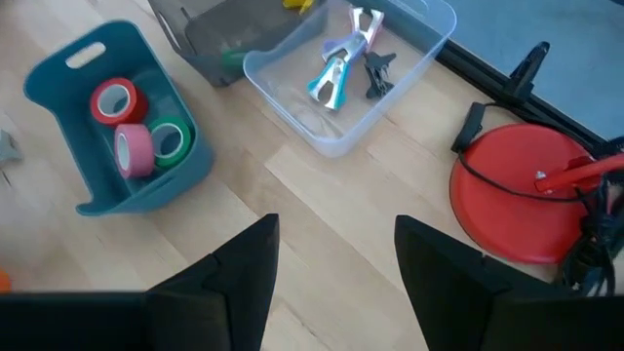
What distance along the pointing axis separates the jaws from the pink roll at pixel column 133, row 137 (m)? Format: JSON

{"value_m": 0.242}

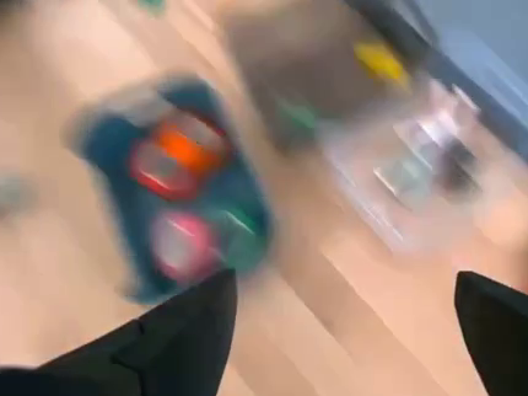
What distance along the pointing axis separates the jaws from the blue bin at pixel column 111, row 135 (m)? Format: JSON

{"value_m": 0.310}

